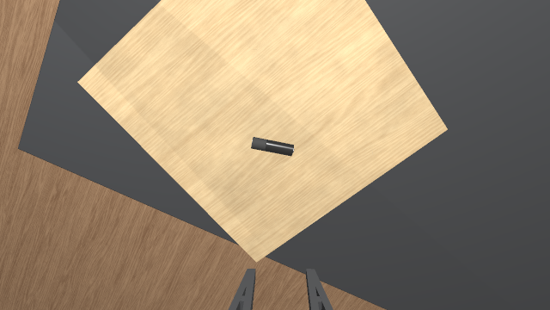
**The battery near (272, 146) sideways from the fingers: how far?**
left by 0.9 cm

**need to line up on the spot at (443, 92), how much each way**
right by 18.9 cm, then up by 6.1 cm

**Find the distance between the battery near (272, 146) and the camera.**
36.9 cm

**The gripper tips — how far from the spot at (153, 155)?**
27.8 cm

**how far left-right is the spot at (537, 220) relative to the hand**
right by 34.7 cm

**How far is the spot at (537, 220) beyond where the jaws currently end, along the gripper axis?**
24.5 cm

